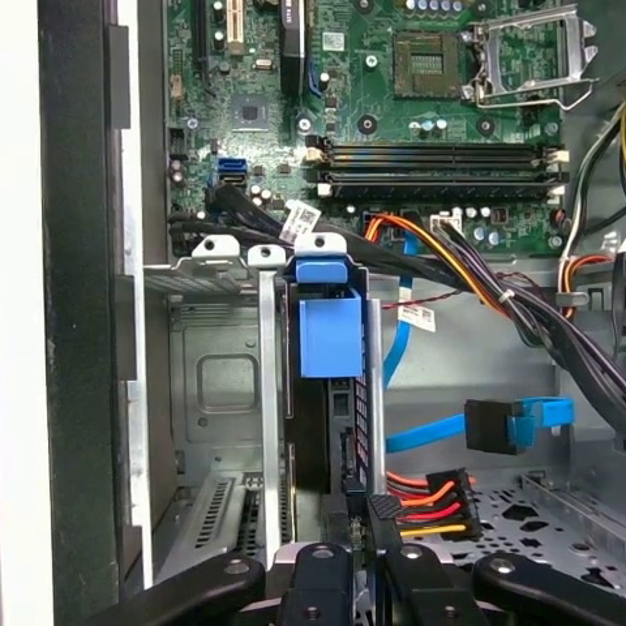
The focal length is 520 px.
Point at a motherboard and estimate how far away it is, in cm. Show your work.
Pixel: (337, 104)
Endpoints: (167, 127), (561, 127)
Apparent span = 561 - 167 = 394 px
Real span ≈ 24.7 cm
Distance = focal length × real span / apparent span = 520 × 24.7 / 394 = 32.6 cm
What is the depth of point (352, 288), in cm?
17.9
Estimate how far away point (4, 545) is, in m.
0.32
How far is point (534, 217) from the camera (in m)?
0.33
